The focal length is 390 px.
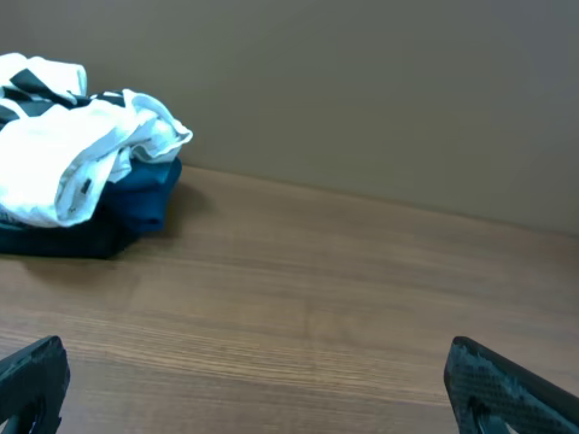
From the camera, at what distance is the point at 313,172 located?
0.632 m

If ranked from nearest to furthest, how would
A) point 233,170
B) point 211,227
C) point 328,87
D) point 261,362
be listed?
point 261,362 < point 211,227 < point 328,87 < point 233,170

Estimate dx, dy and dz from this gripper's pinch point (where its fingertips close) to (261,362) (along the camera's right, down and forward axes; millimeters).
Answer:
(-15, 83, 218)

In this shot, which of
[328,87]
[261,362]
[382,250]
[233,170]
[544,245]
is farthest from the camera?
[544,245]

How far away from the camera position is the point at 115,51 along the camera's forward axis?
0.513m

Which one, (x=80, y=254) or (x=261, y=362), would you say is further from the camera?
(x=80, y=254)

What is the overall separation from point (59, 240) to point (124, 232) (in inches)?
2.48

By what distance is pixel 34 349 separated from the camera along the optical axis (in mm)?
79

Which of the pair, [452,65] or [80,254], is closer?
[80,254]

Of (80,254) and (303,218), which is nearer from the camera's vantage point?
(80,254)

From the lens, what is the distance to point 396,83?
1.874ft

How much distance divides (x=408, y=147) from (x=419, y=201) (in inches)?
4.05

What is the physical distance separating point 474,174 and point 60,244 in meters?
0.606

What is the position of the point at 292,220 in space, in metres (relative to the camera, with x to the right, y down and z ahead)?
(0.003, 0.004, 0.533)

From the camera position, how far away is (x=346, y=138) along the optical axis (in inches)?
23.89

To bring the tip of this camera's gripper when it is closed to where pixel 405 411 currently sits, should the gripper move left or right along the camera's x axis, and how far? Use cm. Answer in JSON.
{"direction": "right", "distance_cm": 9.8}

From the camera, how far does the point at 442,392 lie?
1.099 ft

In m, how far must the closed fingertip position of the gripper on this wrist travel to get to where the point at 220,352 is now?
0.233

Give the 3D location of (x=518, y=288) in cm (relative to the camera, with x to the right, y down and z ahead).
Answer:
(29.3, 9.2, 52.2)

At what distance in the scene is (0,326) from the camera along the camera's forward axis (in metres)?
0.277

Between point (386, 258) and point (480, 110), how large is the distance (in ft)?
0.928

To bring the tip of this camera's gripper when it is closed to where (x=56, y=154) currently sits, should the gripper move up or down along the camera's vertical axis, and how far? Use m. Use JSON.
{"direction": "up", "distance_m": 0.086}

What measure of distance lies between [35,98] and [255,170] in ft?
1.079

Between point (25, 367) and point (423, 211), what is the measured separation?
2.152 feet

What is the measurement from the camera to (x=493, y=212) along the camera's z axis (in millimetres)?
699

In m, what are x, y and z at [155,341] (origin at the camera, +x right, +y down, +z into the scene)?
(-0.107, 0.099, 0.302)

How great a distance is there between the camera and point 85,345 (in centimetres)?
28.2
